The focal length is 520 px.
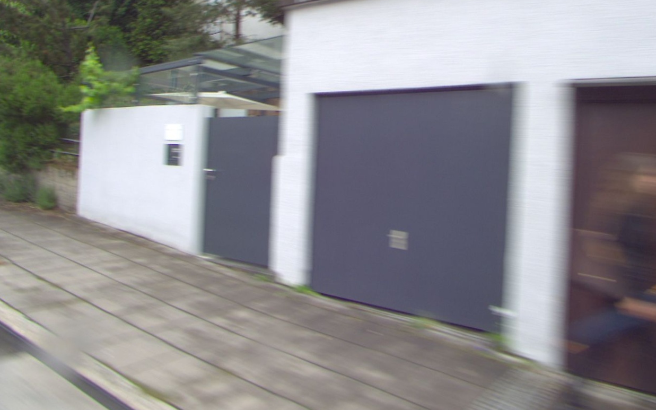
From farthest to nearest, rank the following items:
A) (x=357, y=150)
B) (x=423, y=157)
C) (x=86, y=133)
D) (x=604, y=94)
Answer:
1. (x=86, y=133)
2. (x=357, y=150)
3. (x=423, y=157)
4. (x=604, y=94)

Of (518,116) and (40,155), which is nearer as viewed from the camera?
(518,116)

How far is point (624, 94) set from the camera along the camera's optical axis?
12.1 feet

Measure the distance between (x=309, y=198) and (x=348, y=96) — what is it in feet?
3.68

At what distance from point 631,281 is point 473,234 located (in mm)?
1685

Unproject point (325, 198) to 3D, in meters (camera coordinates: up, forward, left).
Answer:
(0.07, 5.52, 0.01)

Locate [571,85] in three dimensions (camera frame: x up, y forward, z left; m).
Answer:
(0.86, 3.74, -1.83)

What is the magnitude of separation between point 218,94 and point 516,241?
5.93 m

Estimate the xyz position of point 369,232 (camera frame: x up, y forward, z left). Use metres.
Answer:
(-0.26, 5.19, -0.43)

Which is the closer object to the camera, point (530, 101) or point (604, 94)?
point (604, 94)

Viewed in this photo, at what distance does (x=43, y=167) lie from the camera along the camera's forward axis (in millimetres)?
9277

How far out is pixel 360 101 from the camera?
205 inches

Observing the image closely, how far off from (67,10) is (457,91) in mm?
8404

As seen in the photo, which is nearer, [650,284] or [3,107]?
[650,284]

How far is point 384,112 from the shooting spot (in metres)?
5.02

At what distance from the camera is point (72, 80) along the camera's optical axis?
10.9m

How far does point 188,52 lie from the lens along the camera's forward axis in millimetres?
10645

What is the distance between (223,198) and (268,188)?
785mm

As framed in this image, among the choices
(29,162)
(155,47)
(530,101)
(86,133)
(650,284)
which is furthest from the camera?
(155,47)

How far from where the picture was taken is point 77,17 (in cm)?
1197

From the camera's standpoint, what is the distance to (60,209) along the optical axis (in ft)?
29.8

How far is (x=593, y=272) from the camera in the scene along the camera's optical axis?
115 inches

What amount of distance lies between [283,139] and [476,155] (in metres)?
2.25
